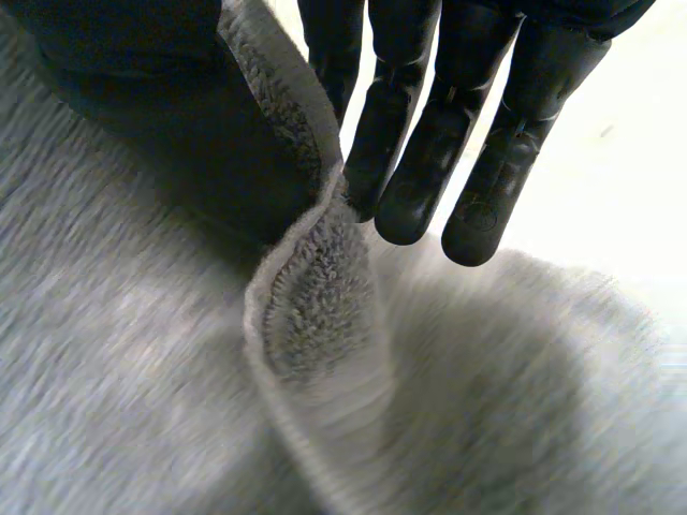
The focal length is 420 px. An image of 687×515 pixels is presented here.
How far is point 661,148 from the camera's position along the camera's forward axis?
51.5cm

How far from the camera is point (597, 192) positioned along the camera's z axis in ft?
1.84

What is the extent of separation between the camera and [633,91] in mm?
513

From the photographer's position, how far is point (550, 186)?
585 mm

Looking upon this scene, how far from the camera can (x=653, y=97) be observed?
50.5cm

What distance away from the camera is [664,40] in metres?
0.49
